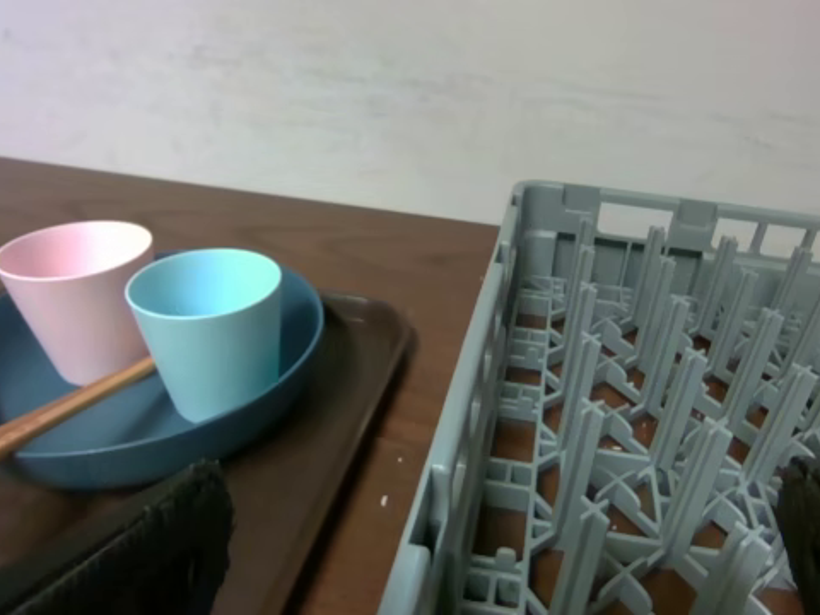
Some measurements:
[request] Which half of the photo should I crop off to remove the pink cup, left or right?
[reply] left
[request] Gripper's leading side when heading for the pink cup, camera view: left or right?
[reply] left
